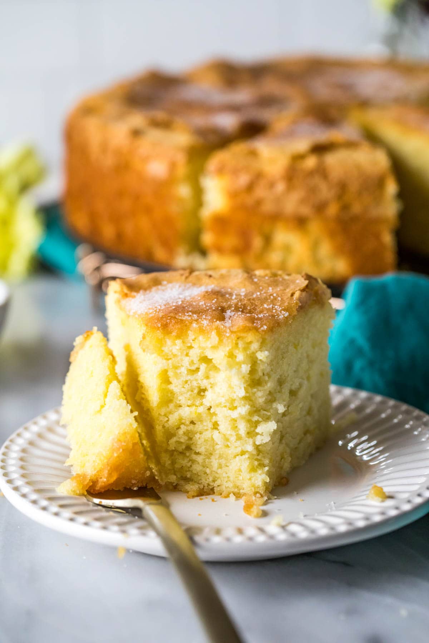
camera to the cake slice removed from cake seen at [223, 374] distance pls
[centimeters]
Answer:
~40.8 cm.
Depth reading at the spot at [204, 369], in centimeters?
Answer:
~41.2 cm.
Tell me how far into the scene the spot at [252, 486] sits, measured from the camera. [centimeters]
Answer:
~41.3 cm.
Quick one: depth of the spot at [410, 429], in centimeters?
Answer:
~44.4 cm.
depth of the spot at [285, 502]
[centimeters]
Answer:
~40.6 cm.
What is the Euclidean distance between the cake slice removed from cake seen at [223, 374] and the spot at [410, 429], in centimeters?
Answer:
~8.2 cm.
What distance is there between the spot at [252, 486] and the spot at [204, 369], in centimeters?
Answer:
~4.4 cm.
